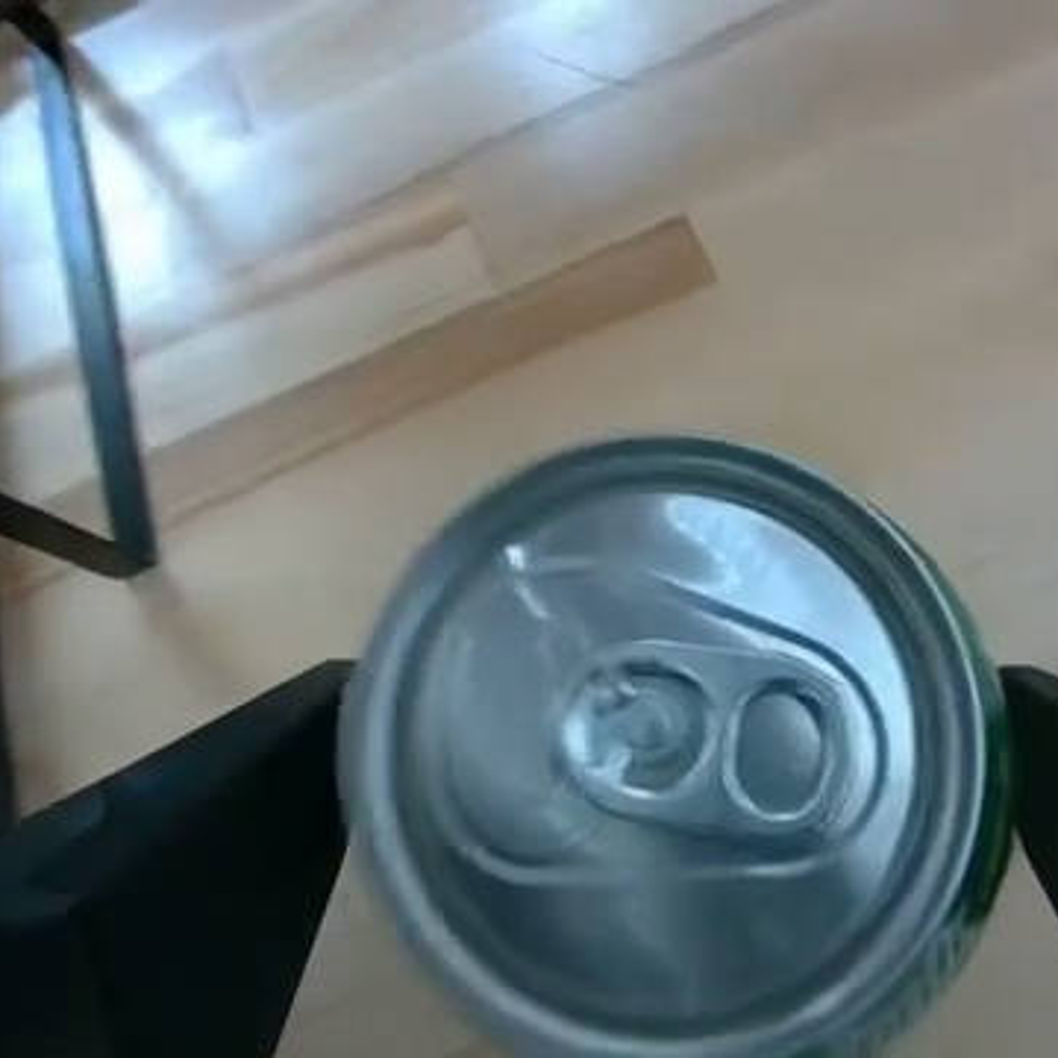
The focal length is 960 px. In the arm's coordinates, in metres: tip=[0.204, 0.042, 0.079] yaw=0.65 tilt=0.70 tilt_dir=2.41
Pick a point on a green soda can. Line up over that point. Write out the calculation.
Green soda can: at (671, 733)
Going straight down, the gripper lands at: (681, 703)
Offset right in the picture: about 0.001 m
Offset up in the picture: about -0.007 m
Picture right, in the arm's axes = (cos(yaw), sin(yaw)) = (cos(0.65), sin(0.65)) = (0.796, 0.605)
Picture up, in the arm's axes = (-sin(yaw), cos(yaw)) = (-0.605, 0.796)
Move = offset right * picture right + offset up * picture up = 0.001 * (0.796, 0.605) + (-0.007) * (-0.605, 0.796) = (0.005, -0.005) m
New position = tip + move = (0.204, 0.042) + (0.005, -0.005) = (0.209, 0.037) m
Length of the move = sqrt(0.005^2 + (-0.005)^2) = 0.007 m
Lined up to begin with (within 0.02 m)? 0.007 < 0.02, so yes
